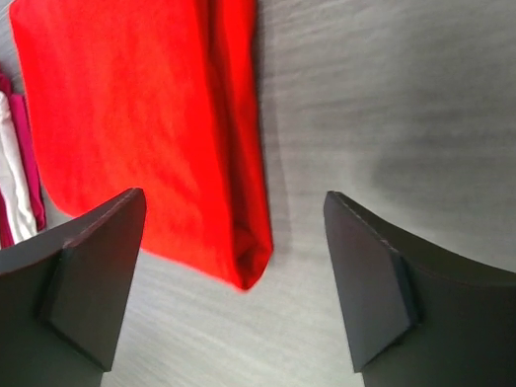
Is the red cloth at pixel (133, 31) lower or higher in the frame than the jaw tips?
higher
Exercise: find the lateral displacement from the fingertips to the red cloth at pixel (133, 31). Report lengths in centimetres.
left 5.2
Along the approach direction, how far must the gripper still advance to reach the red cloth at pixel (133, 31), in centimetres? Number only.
9.2
